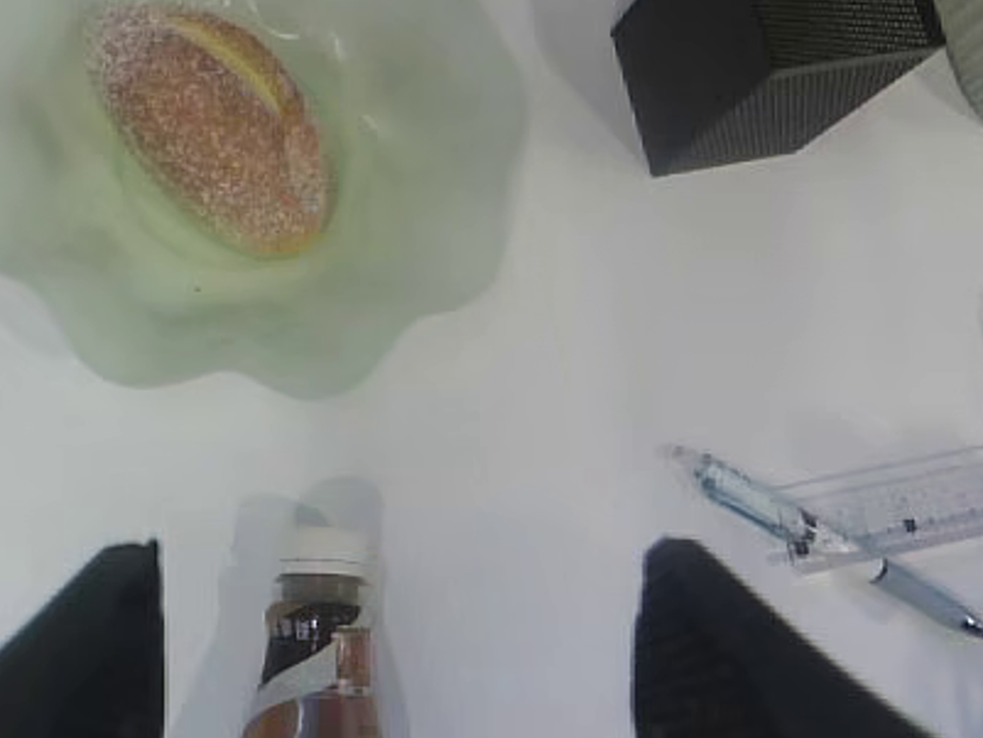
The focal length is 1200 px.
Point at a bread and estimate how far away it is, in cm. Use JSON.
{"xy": [199, 99], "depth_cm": 42.5}
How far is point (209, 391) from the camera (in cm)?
46.6
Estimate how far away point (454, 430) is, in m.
0.48
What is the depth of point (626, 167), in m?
0.52
